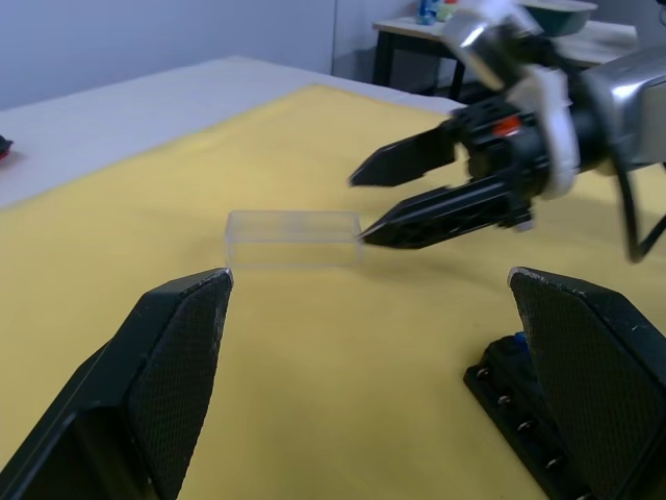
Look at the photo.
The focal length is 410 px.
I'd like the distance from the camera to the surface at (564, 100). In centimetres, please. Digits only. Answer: 20
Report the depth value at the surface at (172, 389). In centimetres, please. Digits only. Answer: 7
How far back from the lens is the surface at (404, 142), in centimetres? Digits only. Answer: 27
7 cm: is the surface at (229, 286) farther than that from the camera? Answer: yes
